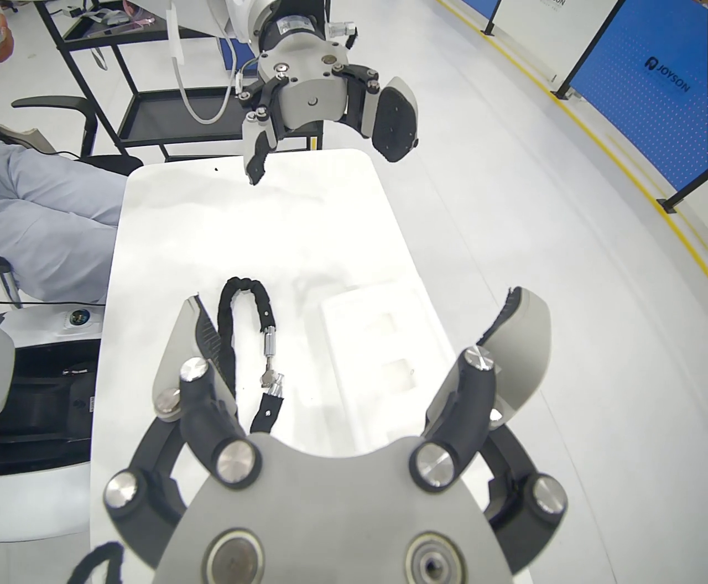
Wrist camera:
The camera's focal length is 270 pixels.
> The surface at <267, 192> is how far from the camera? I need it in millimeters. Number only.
615
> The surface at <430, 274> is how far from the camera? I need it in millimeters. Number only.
1257
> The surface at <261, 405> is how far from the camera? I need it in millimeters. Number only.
409
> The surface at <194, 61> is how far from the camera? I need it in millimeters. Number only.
1916
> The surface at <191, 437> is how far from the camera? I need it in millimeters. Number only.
69
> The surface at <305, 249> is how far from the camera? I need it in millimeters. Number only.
558
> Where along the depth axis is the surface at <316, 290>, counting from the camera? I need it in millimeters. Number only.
521
